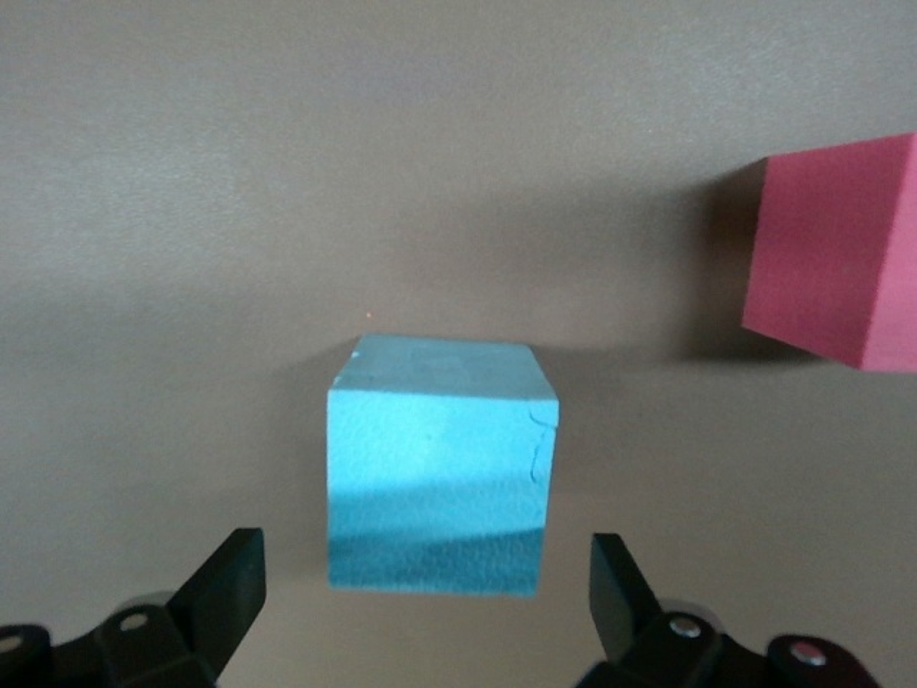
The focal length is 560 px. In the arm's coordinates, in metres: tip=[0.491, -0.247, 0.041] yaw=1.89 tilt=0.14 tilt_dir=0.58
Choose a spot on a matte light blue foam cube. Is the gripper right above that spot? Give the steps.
Matte light blue foam cube: pixel (444, 423)
Going straight down, the gripper lands at: (428, 560)
Gap right in the image ≈ 0.007 m
Gap up in the image ≈ 0.047 m
Image right, in the arm's axes = (cos(yaw), sin(yaw)) = (cos(1.89), sin(1.89)) = (-0.314, 0.949)
Image up, in the arm's axes = (-sin(yaw), cos(yaw)) = (-0.949, -0.314)
Move = gap right × image right + gap up × image up = 0.007 × (-0.314, 0.949) + 0.047 × (-0.949, -0.314) = (-0.047, -0.008) m
New position = tip + move = (0.491, -0.247) + (-0.047, -0.008) = (0.444, -0.255) m
Length of the move = √((-0.047)² + (-0.008)²) = 0.048 m
Lined up (within 0.02 m)? 0.048 ≥ 0.02, so no
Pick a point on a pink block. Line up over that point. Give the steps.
Pink block: pixel (833, 283)
Going straight down, the gripper lands at: (428, 560)
Gap right in the image ≈ 0.118 m
Gap up in the image ≈ 0.079 m
Image right, in the arm's axes = (cos(yaw), sin(yaw)) = (cos(1.89), sin(1.89)) = (-0.314, 0.949)
Image up, in the arm's axes = (-sin(yaw), cos(yaw)) = (-0.949, -0.314)
Move = gap right × image right + gap up × image up = 0.118 × (-0.314, 0.949) + 0.079 × (-0.949, -0.314) = (-0.112, 0.087) m
New position = tip + move = (0.491, -0.247) + (-0.112, 0.087) = (0.379, -0.160) m
Length of the move = √((-0.112)² + 0.087²) = 0.142 m
Already lined up (within 0.02 m)? 0.142 ≥ 0.02, so no
